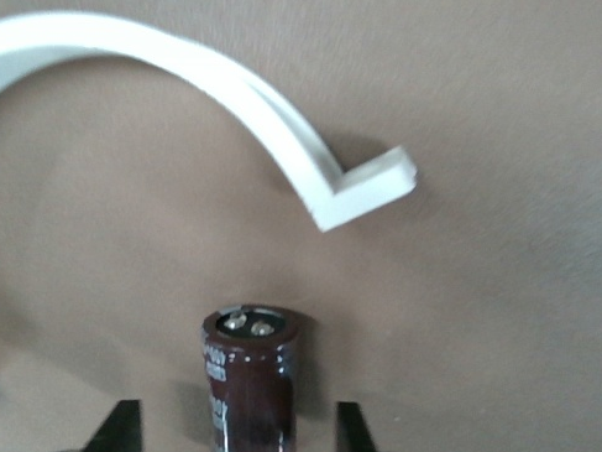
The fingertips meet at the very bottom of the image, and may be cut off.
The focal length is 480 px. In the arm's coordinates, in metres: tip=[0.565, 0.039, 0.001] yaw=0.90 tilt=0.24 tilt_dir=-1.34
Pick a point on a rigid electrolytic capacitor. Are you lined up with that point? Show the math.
Rigid electrolytic capacitor: at (251, 411)
Spot straight below the gripper: (237, 439)
Gap right in the picture ≈ 0.009 m
Gap up in the picture ≈ 0.024 m
Picture right, in the arm's axes = (cos(yaw), sin(yaw)) = (cos(0.90), sin(0.90)) = (0.622, 0.783)
Picture up, in the arm's axes = (-sin(yaw), cos(yaw)) = (-0.783, 0.622)
Move = gap right * picture right + gap up * picture up = 0.009 * (0.622, 0.783) + 0.024 * (-0.783, 0.622) = (-0.013, 0.022) m
New position = tip + move = (0.565, 0.039) + (-0.013, 0.022) = (0.552, 0.061) m
Length of the move = sqrt((-0.013)^2 + 0.022^2) = 0.026 m
Lined up (within 0.02 m)? 0.026 >= 0.02, so no
